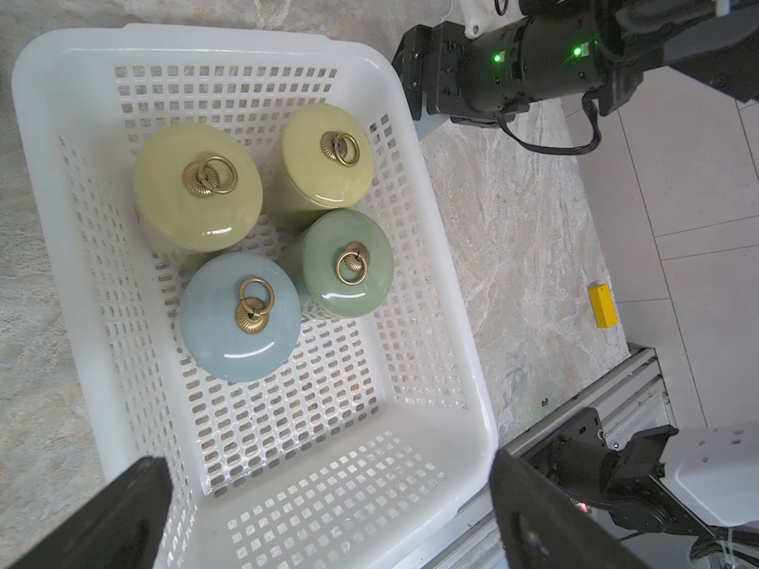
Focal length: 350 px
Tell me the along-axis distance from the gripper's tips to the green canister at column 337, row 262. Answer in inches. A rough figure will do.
7 in or so.
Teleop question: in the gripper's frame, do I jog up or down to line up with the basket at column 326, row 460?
Shift down.
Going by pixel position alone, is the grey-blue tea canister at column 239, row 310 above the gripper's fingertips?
Yes.
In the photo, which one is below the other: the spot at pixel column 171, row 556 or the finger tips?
The spot at pixel column 171, row 556 appears below the finger tips in the photo.
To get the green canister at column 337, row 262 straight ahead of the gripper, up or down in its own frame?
It's down in the gripper's frame.
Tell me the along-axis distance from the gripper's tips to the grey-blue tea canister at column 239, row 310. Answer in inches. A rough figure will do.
5 in or so.
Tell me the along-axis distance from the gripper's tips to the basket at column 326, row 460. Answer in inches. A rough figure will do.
5 in or so.
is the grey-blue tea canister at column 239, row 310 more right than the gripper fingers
No.
